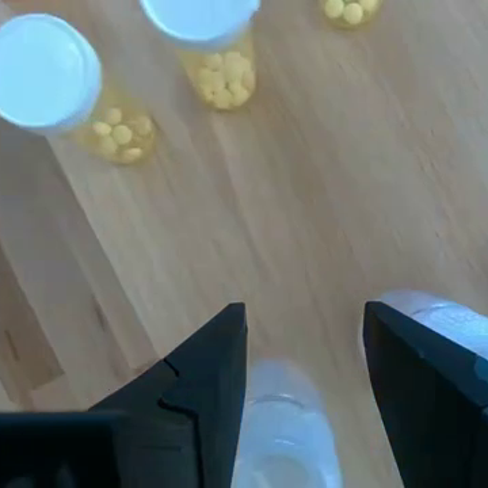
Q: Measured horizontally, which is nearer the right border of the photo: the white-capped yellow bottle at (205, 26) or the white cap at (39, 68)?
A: the white-capped yellow bottle
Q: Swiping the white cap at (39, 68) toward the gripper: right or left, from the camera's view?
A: right
